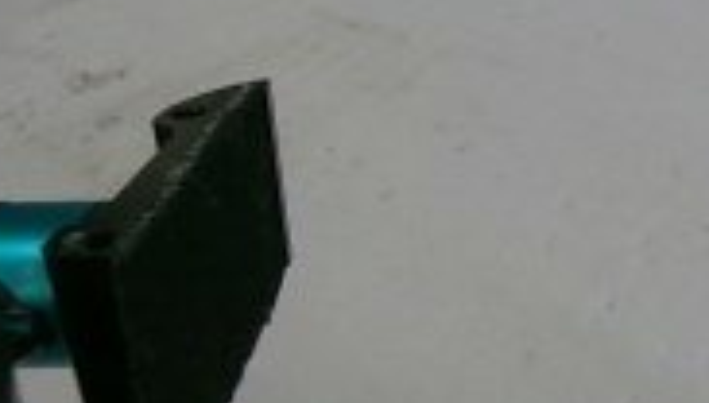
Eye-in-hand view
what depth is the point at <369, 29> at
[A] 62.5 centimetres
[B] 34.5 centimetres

B

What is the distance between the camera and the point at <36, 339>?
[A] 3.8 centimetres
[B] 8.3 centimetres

B

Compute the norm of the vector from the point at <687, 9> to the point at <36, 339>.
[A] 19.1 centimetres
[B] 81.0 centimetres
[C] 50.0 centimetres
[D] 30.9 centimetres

D

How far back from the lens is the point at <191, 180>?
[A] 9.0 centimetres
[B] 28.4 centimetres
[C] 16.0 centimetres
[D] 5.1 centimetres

A

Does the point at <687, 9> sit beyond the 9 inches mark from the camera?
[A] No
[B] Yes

B

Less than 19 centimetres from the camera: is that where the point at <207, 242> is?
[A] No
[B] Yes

B

